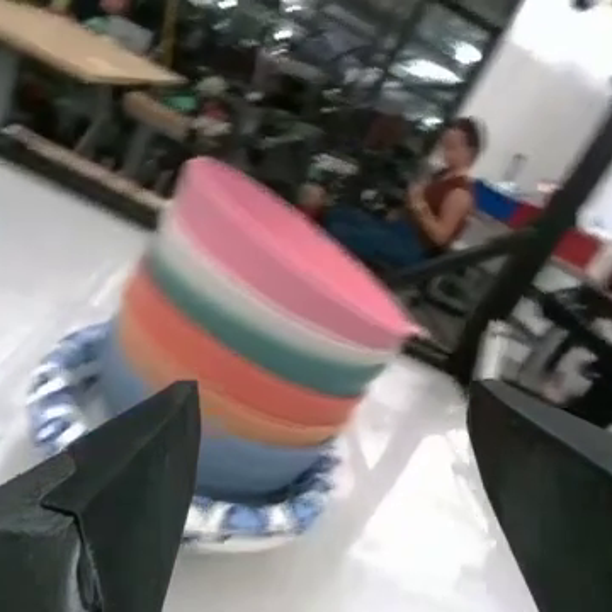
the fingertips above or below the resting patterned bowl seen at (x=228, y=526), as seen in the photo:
above
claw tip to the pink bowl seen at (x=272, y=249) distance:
14.0 centimetres
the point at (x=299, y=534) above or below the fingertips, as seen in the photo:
below
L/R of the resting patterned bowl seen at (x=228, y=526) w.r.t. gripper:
left
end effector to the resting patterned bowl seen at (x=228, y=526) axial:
11.7 centimetres
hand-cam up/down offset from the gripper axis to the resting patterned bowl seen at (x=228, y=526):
down 13.2 centimetres
